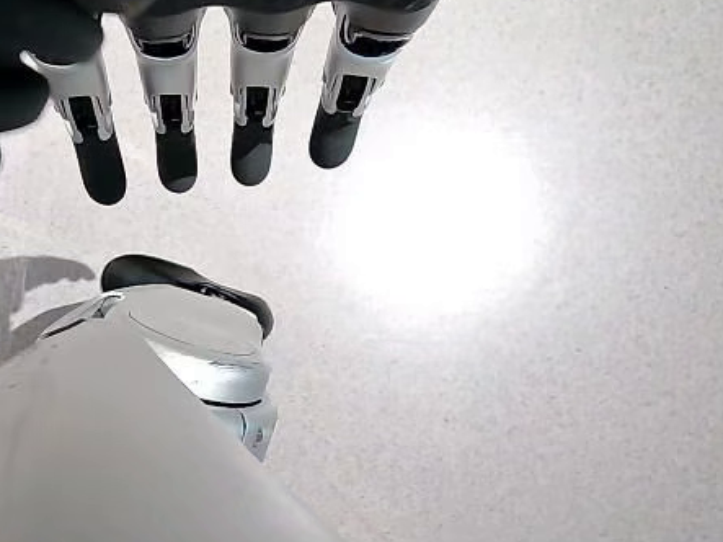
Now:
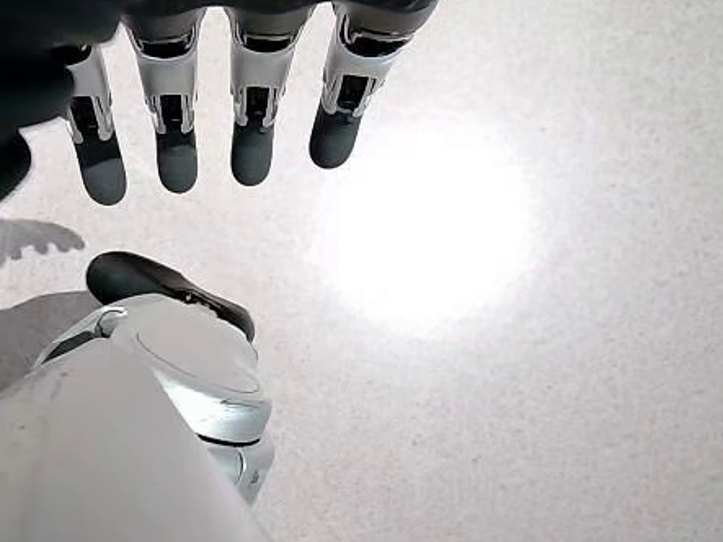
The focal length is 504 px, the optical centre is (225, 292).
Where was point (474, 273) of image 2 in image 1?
[488, 241]
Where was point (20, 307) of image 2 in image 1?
[39, 318]
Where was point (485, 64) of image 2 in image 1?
[477, 32]
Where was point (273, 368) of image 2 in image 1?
[295, 355]
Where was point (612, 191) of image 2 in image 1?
[620, 146]
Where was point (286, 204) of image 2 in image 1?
[292, 191]
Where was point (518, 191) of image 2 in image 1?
[524, 155]
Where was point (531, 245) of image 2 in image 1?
[543, 208]
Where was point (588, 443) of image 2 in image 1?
[625, 404]
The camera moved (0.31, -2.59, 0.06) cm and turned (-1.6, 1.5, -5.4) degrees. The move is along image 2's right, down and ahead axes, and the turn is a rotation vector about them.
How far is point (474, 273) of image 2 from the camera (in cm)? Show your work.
Same point in image 1: (488, 241)
Lens distortion: small
Corrected for the turn = (488, 241) rotated by (1.6, -1.5, 5.4) degrees = (476, 252)
Shift in y = 252 - 273 = -21 px
Pixels from centre = 252 - 292 = -40 px
Depth = (focal length * move down - pixels from centre * move ahead) / shift = (504 * (-2.59) - (-40) * 0.06) / (-21) = (-1305.36 - (-2.4)) / (-21) = -1302.96 / (-21) = 62.0 cm
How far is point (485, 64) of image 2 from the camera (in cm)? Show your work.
Same point in image 1: (477, 32)
Lens distortion: small
Corrected for the turn = (477, 32) rotated by (1.6, -1.5, 5.4) degrees = (488, 42)
Shift in y = 42 - 64 = -22 px
Pixels from centre = 42 - 292 = -250 px
Depth = (focal length * move down - pixels from centre * move ahead) / shift = (504 * (-2.59) - (-250) * 0.06) / (-22) = (-1305.36 - (-15)) / (-22) = -1290.36 / (-22) = 58.7 cm
